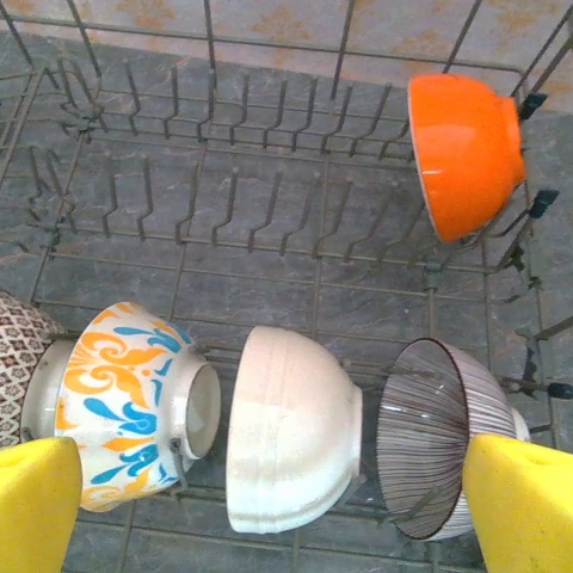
The width of the orange bowl @ (464, 155) is 0.068 m.
The object referred to as the orange bowl @ (464, 155) is roughly 0.102 m long.
The range from the camera to the orange bowl @ (464, 155) is 0.288 m.
